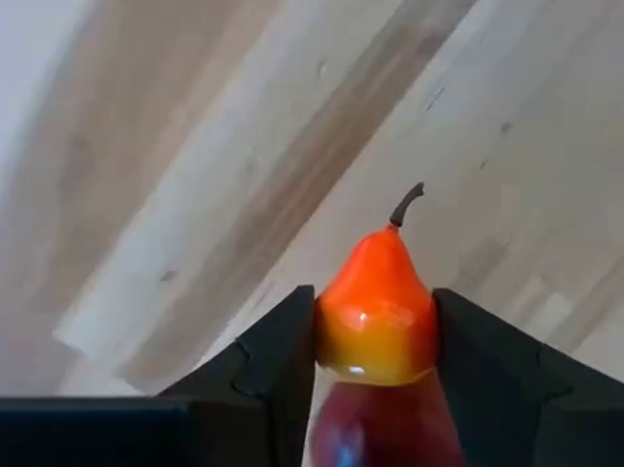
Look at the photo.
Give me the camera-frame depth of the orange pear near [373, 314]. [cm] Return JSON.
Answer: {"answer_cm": 9.1}
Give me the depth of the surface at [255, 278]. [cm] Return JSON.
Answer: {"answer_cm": 13.9}
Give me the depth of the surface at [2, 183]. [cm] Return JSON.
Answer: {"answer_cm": 13.4}
